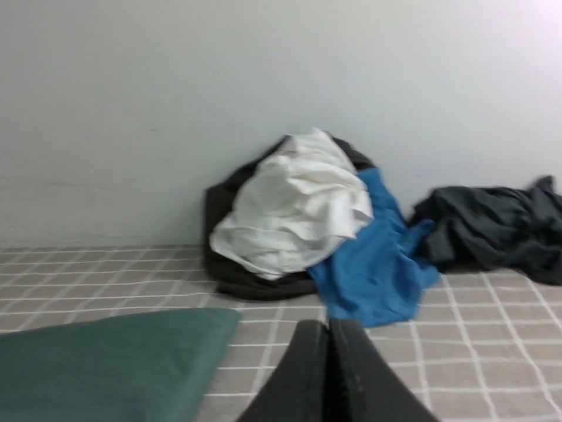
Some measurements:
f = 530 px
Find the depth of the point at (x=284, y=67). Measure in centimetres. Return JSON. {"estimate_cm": 74.3}
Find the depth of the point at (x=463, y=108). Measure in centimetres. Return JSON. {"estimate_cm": 71.9}
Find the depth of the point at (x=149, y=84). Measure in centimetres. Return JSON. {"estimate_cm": 79.4}
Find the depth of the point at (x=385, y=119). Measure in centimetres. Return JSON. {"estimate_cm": 74.5}
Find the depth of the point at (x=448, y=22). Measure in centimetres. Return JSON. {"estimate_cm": 67.9}
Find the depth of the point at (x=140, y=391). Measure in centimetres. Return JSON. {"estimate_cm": 43.0}
